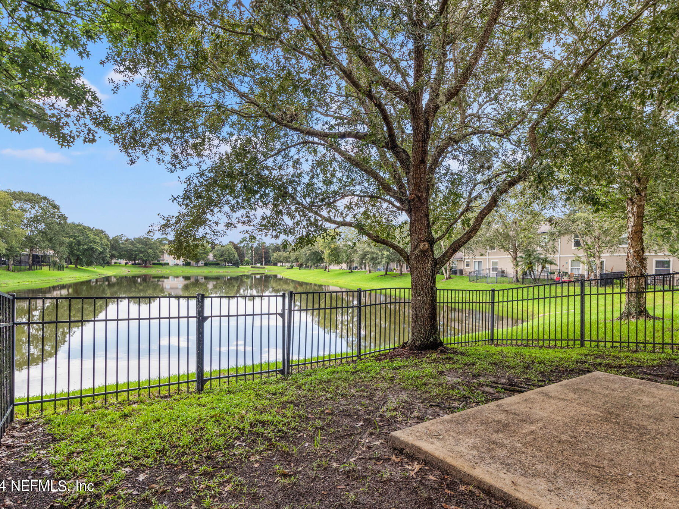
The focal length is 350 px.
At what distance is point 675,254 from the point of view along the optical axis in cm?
2037

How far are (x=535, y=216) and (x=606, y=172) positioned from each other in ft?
19.1

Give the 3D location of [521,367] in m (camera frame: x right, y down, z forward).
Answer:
(3.29, 2.04, 6.21)

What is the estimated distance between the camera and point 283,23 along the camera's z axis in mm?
5347

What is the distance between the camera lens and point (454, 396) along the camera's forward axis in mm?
4621

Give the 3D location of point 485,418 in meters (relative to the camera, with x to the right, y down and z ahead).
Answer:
(1.51, 1.69, 3.55)

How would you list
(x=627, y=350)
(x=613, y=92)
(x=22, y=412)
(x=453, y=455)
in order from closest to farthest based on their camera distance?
(x=453, y=455)
(x=22, y=412)
(x=613, y=92)
(x=627, y=350)

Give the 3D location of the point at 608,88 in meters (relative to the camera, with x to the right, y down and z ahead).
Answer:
(4.94, -3.04, 6.30)

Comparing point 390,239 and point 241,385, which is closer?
point 241,385

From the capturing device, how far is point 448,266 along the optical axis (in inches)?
1560

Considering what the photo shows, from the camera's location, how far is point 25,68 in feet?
20.8

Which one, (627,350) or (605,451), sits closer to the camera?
(605,451)

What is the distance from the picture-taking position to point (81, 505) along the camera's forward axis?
8.47 feet

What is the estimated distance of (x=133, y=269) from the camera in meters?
77.4

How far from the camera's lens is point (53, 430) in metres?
3.91

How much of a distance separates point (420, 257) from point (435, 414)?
4.17 m

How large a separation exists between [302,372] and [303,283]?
38.4 meters

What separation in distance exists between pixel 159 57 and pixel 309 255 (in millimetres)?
48776

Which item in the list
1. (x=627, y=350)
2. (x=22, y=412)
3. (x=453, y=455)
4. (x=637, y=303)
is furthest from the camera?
(x=637, y=303)

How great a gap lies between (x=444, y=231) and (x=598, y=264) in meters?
23.4

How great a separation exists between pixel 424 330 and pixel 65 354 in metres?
9.72

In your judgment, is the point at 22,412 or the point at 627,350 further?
the point at 627,350

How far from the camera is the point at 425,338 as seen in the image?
306 inches
